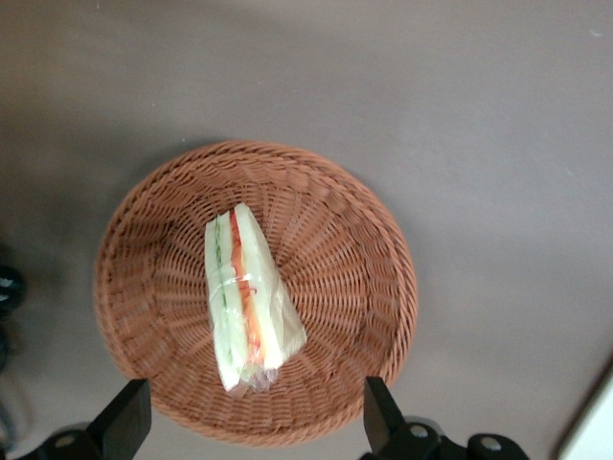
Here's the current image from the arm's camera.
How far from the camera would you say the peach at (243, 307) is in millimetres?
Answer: This photo doesn't show any peach.
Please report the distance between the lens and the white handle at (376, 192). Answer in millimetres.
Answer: I don't see the white handle anywhere in the frame.
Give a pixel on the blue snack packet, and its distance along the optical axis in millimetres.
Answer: No blue snack packet in view, so I can't say.
Check which of pixel (502, 144) and the sandwich at (244, 303) is farther from the camera.
Answer: Pixel (502, 144) sits farther back.
